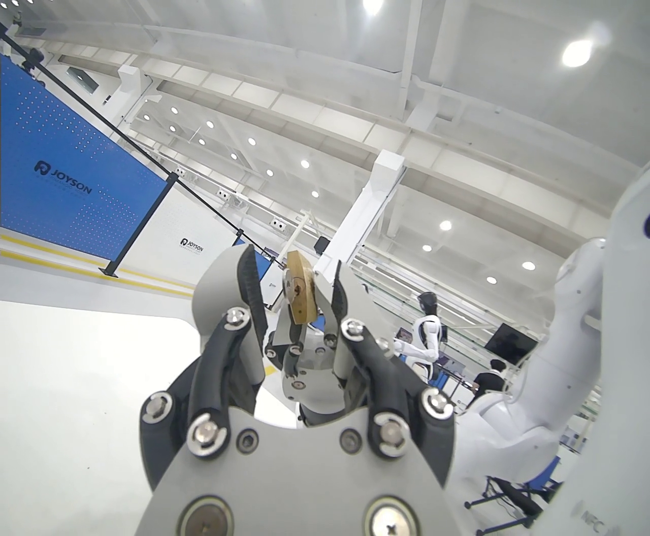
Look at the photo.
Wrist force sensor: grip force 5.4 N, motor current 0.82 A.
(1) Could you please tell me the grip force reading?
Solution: 5.4 N
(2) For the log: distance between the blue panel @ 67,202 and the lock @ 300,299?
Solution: 2.33 m
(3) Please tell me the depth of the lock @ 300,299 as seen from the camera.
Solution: 0.16 m
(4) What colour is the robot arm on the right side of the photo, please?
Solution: White
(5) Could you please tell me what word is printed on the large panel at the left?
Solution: JOYSON
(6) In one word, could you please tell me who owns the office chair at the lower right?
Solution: Unknown
